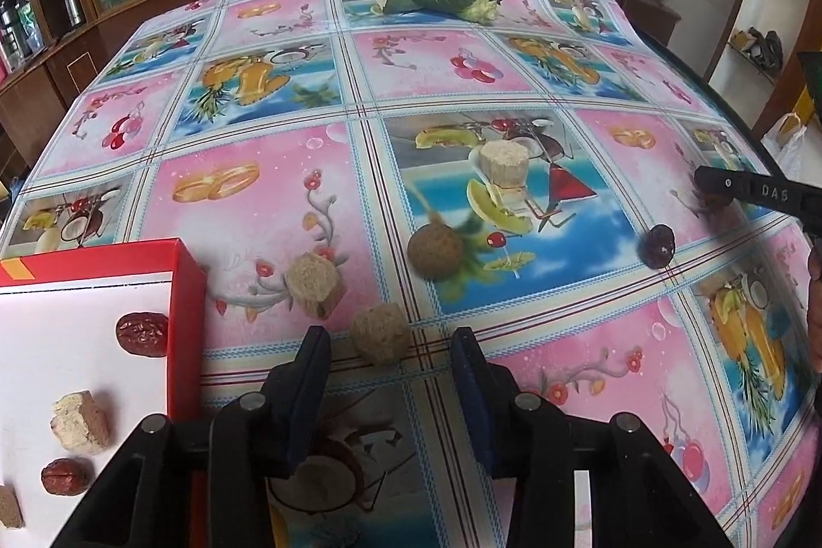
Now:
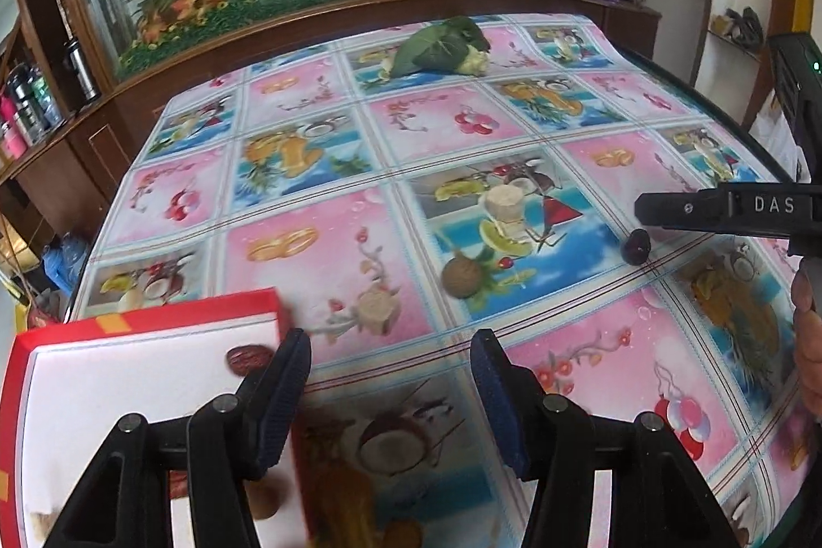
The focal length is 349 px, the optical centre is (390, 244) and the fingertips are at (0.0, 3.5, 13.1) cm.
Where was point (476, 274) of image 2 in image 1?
[456, 250]
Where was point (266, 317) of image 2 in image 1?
[164, 276]
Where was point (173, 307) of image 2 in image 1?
[76, 253]
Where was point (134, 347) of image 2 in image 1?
[38, 299]
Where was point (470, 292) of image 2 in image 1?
[444, 273]
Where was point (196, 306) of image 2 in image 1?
[93, 254]
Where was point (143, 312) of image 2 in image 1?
[47, 257]
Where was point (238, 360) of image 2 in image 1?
[128, 332]
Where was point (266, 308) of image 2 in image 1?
[167, 265]
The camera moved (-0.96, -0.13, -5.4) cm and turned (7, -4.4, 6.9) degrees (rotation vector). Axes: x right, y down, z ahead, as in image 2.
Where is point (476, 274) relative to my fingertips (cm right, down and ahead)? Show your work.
Same point in image 1: (456, 250)
Lens distortion: too large to triangulate
Estimated depth: about 18.4 cm
Right of the camera: about 4.7 cm
Down from the camera: about 1.6 cm
From the fingertips = (right, down, depth) - fingertips = (4.7, 1.6, 18.4) - (0.0, 3.5, 13.1) = (4.7, -1.9, 5.3) cm
Between the fingers? no
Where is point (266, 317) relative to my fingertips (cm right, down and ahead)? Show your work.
Same point in image 1: (164, 276)
Lens distortion: too large to triangulate
Estimated depth: about 18.5 cm
Right of the camera: about -7.0 cm
Down from the camera: about 4.1 cm
From the fingertips = (right, down, depth) - fingertips = (-7.0, 4.1, 18.5) - (0.0, 3.5, 13.1) = (-7.0, 0.6, 5.4) cm
Between the fingers? no
